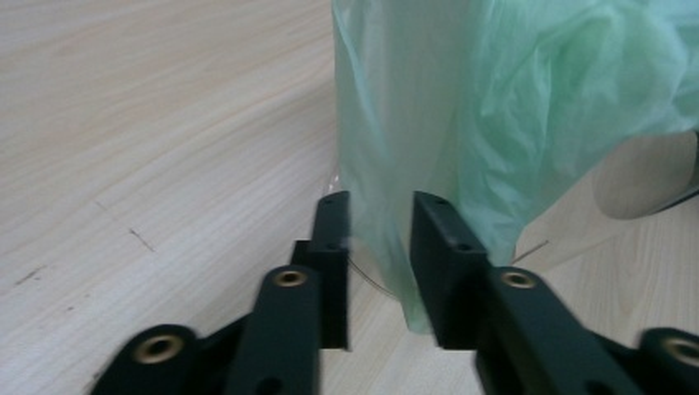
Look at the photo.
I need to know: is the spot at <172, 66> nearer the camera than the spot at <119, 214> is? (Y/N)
N
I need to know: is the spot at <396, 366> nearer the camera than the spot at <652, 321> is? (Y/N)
Y
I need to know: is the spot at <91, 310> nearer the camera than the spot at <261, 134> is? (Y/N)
Y
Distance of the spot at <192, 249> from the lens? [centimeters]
19.3 centimetres
